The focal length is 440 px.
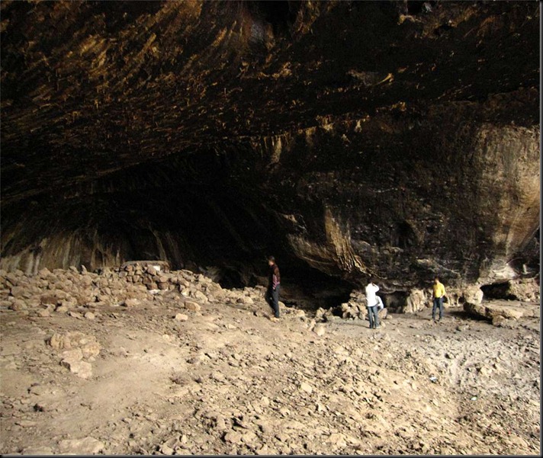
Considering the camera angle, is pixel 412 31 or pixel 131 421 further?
pixel 412 31

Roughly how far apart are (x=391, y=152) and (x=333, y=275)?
316cm

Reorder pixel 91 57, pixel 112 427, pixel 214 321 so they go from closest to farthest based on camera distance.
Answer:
pixel 112 427, pixel 91 57, pixel 214 321

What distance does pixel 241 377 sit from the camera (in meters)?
4.69

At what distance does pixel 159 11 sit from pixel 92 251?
861 cm

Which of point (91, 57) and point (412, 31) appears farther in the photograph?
point (412, 31)

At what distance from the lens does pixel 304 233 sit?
934 centimetres

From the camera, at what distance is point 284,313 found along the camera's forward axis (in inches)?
313

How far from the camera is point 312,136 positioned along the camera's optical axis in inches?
308

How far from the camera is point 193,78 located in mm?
5141

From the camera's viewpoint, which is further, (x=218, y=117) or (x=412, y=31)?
(x=218, y=117)

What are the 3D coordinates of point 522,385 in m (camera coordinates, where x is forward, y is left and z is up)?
(6.24, -3.54, -2.20)

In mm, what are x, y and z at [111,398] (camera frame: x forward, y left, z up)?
(3715, 1339, -1425)

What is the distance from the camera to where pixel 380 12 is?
4758 millimetres

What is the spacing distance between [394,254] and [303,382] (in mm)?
5141

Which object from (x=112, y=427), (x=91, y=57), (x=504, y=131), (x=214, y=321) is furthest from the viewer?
(x=504, y=131)

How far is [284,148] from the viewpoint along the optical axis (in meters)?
8.05

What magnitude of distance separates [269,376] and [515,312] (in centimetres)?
595

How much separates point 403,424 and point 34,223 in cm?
777

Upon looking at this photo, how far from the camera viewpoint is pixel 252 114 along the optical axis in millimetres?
6695

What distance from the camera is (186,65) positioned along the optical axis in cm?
486

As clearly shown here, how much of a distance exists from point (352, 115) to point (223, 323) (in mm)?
4002

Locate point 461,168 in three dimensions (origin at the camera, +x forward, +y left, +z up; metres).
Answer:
(8.21, -3.51, 1.13)
